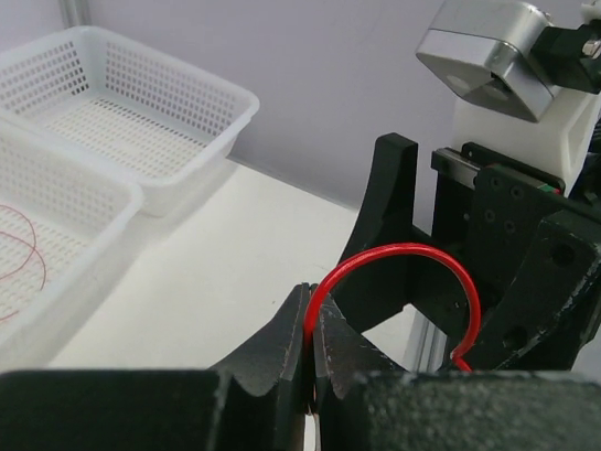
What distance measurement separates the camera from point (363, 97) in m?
0.652

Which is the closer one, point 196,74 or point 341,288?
point 341,288

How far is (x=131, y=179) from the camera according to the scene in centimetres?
51.8

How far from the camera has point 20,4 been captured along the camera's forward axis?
655 mm

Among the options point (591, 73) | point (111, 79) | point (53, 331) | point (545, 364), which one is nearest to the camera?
point (591, 73)

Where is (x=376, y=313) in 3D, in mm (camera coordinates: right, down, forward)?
(42, 48, 235)

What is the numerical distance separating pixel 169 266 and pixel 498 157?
0.473m

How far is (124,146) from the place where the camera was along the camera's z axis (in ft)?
2.303

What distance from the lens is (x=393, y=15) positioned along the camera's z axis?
22.30 inches

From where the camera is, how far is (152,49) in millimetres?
719

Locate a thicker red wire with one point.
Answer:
(400, 251)

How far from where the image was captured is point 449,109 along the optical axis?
0.614m

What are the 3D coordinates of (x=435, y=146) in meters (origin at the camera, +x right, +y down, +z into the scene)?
(0.204, -0.120, 0.654)

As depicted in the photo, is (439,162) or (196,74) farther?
(196,74)

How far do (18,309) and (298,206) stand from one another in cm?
39.3

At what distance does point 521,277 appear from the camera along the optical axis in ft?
0.491

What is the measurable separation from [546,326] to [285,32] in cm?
59.4

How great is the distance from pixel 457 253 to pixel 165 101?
661mm
